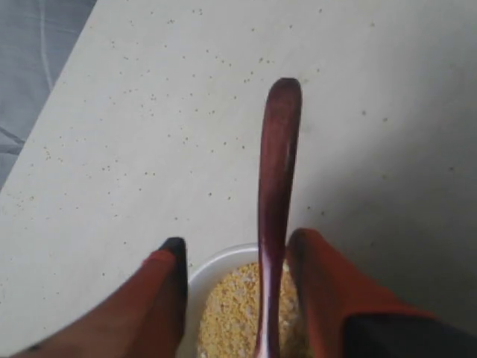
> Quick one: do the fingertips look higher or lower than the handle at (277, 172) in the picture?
Lower.
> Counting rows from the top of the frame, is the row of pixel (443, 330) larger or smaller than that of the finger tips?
Larger.
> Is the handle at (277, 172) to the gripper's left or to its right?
right
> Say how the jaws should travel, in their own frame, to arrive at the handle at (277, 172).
1.3cm right / 2.6cm up / 1.7cm forward.
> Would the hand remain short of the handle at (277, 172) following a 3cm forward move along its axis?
No.
